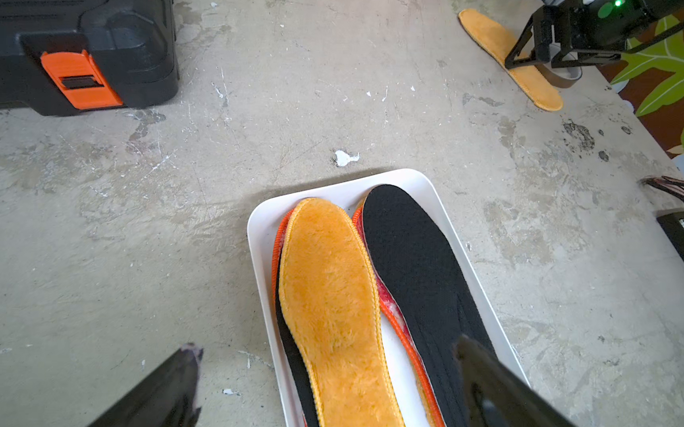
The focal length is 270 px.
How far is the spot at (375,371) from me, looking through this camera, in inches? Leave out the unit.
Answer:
8.0
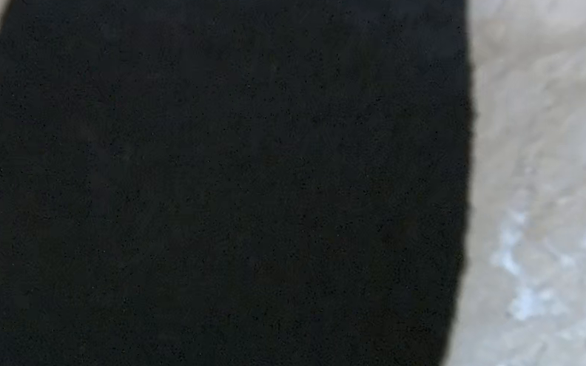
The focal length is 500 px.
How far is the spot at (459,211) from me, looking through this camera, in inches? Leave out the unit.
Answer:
3.4
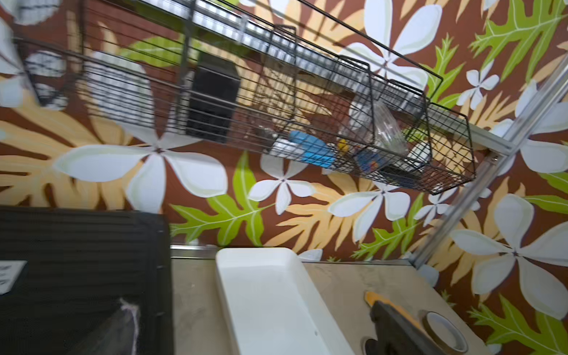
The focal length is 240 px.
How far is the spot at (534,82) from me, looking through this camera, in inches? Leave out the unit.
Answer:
24.7
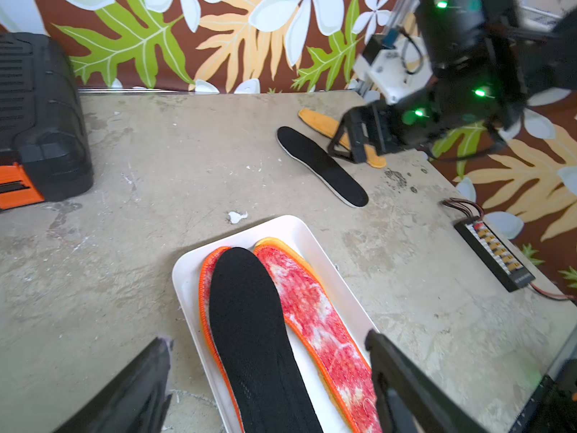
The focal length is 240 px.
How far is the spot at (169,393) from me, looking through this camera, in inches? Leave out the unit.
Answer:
9.0
